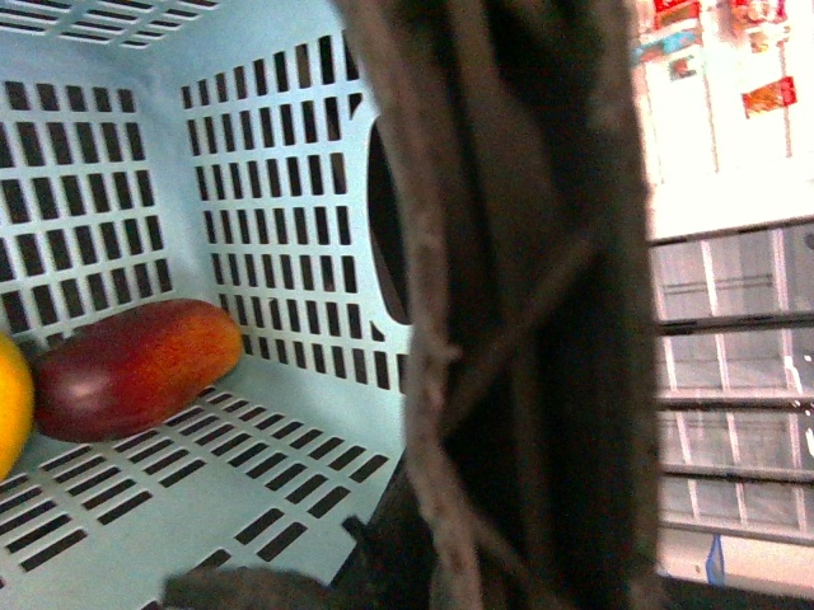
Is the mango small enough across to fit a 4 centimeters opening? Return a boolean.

false

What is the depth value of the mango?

approx. 27.8 centimeters

